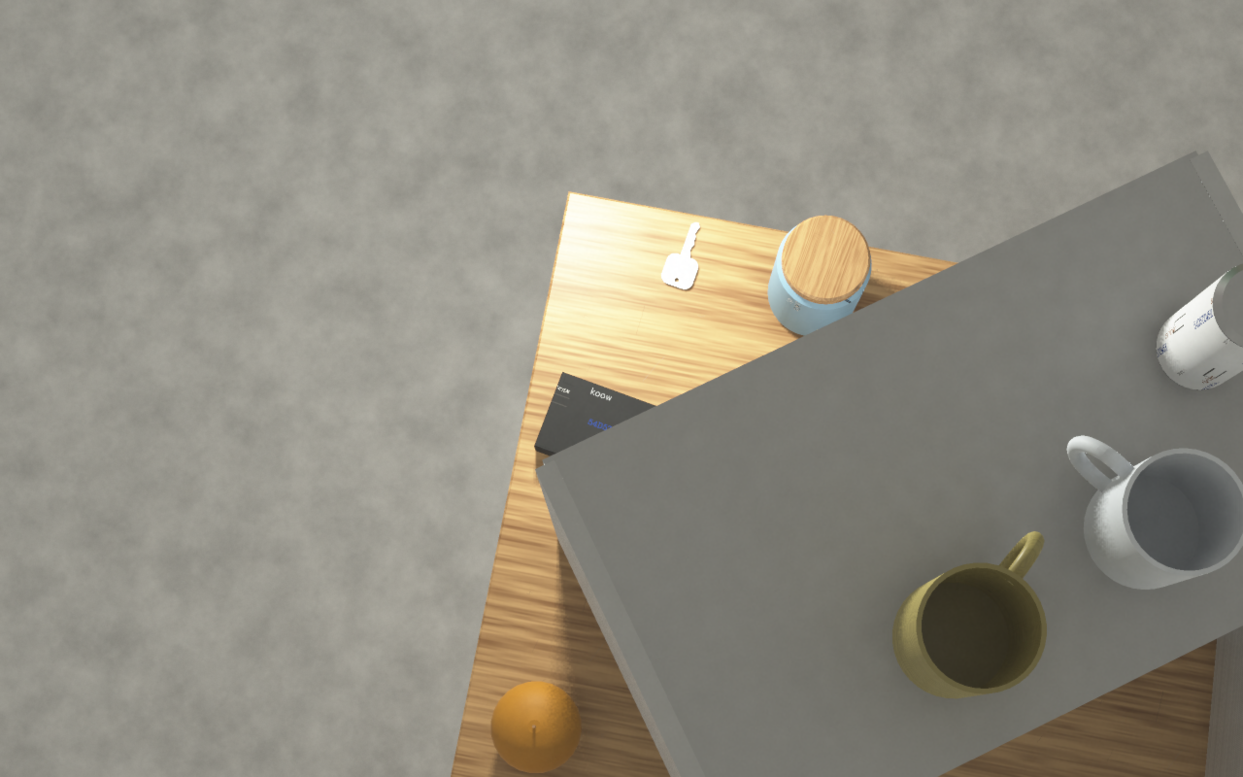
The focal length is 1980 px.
(1) camera to the mug located at (973, 626) distance pls
Solution: ~1.24 meters.
(2) Compute the depth of the jar located at (819, 274) in camera coordinates.
Solution: ~1.58 meters.
(3) What's the distance to the surface at (461, 79) from the camera position?
Solution: ~2.62 meters.
(4) how far away is the surface at (73, 328) from the camera in this shot
Solution: ~2.56 meters.
